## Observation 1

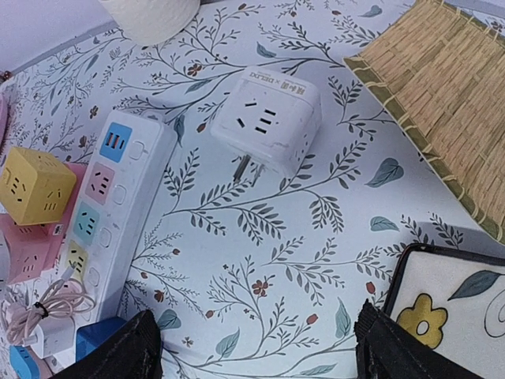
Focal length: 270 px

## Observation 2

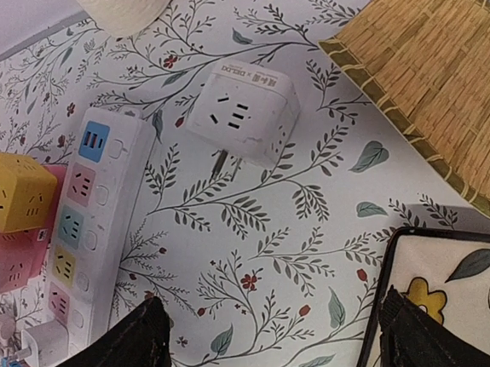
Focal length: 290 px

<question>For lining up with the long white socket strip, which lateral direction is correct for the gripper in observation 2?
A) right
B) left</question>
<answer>B</answer>
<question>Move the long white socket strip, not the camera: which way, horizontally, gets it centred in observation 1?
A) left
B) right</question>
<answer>B</answer>
